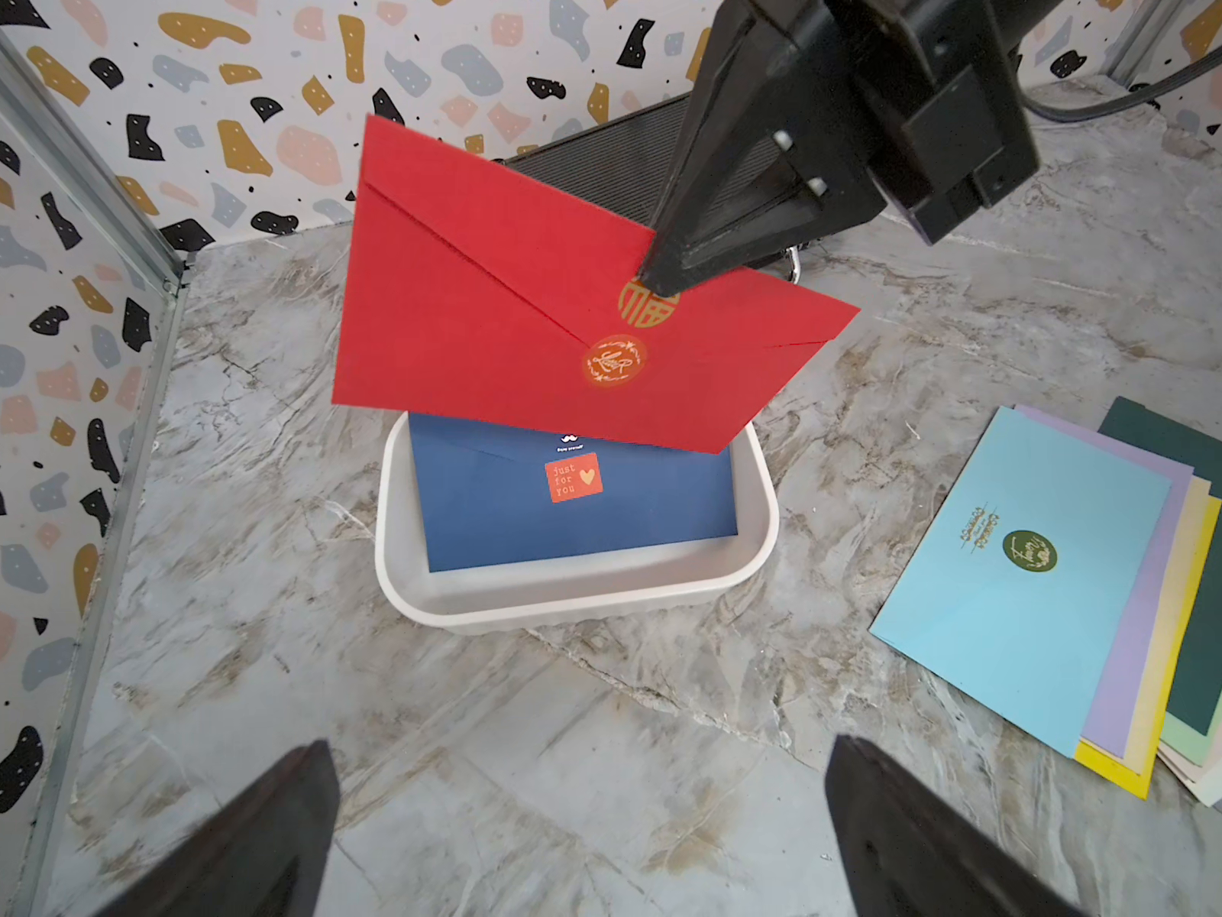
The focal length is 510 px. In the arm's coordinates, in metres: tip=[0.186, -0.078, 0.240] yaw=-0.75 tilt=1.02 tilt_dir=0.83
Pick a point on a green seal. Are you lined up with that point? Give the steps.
Green seal: at (1031, 552)
Where the gripper would land if lowered vertically: (589, 799)
Offset right in the image ≈ 0.305 m
Offset up in the image ≈ 0.134 m
Image right, in the arm's axes = (cos(yaw), sin(yaw)) = (cos(-0.75), sin(-0.75)) = (0.732, -0.682)
Image up, in the arm's axes = (-sin(yaw), cos(yaw)) = (0.682, 0.732)
Move = offset right · image right + offset up · image up = 0.305 · (0.732, -0.682) + 0.134 · (0.682, 0.732) = (0.315, -0.110) m
New position = tip + move = (0.186, -0.078) + (0.315, -0.110) = (0.501, -0.188) m
Distance to move = √(0.315² + (-0.110)²) = 0.334 m
Lined up (within 0.02 m)? 0.334 ≥ 0.02, so no
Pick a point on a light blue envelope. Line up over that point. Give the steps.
Light blue envelope: at (1006, 603)
Where the gripper would land if lowered vertically: (589, 799)
Offset right in the image ≈ 0.272 m
Offset up in the image ≈ 0.101 m
Image right, in the arm's axes = (cos(yaw), sin(yaw)) = (cos(-0.75), sin(-0.75)) = (0.732, -0.682)
Image up, in the arm's axes = (-sin(yaw), cos(yaw)) = (0.682, 0.732)
Move = offset right · image right + offset up · image up = 0.272 · (0.732, -0.682) + 0.101 · (0.682, 0.732) = (0.268, -0.112) m
New position = tip + move = (0.186, -0.078) + (0.268, -0.112) = (0.454, -0.190) m
Distance to move = √(0.268² + (-0.112)²) = 0.290 m
Lined up to begin with (within 0.02 m)? 0.290 ≥ 0.02, so no
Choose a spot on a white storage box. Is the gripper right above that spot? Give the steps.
White storage box: at (568, 581)
Where the gripper would land if lowered vertically: (589, 799)
Offset right in the image ≈ -0.013 m
Offset up in the image ≈ 0.123 m
Image right, in the arm's axes = (cos(yaw), sin(yaw)) = (cos(-0.75), sin(-0.75)) = (0.732, -0.682)
Image up, in the arm's axes = (-sin(yaw), cos(yaw)) = (0.682, 0.732)
Move = offset right · image right + offset up · image up = -0.013 · (0.732, -0.682) + 0.123 · (0.682, 0.732) = (0.074, 0.099) m
New position = tip + move = (0.186, -0.078) + (0.074, 0.099) = (0.260, 0.021) m
Distance to move = √(0.074² + 0.099²) = 0.124 m
Lined up (within 0.02 m)? 0.124 ≥ 0.02, so no
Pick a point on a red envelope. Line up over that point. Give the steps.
Red envelope: at (502, 319)
Where the gripper would land if lowered vertically: (589, 799)
Offset right in the image ≈ -0.032 m
Offset up in the image ≈ 0.147 m
Image right, in the arm's axes = (cos(yaw), sin(yaw)) = (cos(-0.75), sin(-0.75)) = (0.732, -0.682)
Image up, in the arm's axes = (-sin(yaw), cos(yaw)) = (0.682, 0.732)
Move = offset right · image right + offset up · image up = -0.032 · (0.732, -0.682) + 0.147 · (0.682, 0.732) = (0.077, 0.129) m
New position = tip + move = (0.186, -0.078) + (0.077, 0.129) = (0.263, 0.051) m
Distance to move = √(0.077² + 0.129²) = 0.150 m
Lined up to begin with (within 0.02 m)? 0.150 ≥ 0.02, so no
